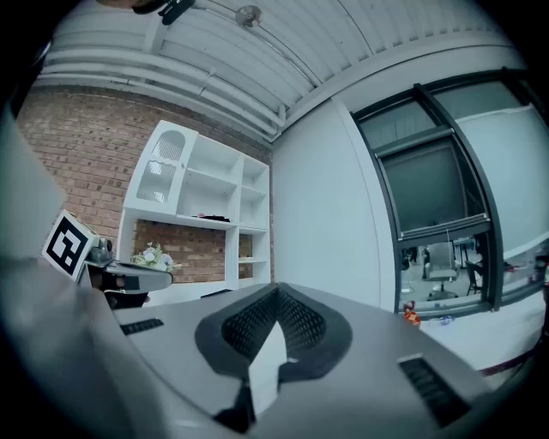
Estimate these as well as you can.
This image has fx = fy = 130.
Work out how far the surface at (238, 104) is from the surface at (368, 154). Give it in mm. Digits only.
1463
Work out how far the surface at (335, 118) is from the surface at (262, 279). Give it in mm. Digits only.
1717
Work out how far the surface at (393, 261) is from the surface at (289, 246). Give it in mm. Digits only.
906
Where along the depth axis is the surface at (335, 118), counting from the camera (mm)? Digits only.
1082
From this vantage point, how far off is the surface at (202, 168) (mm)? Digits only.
1011
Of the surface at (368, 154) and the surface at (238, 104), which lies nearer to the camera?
surface at (368, 154)
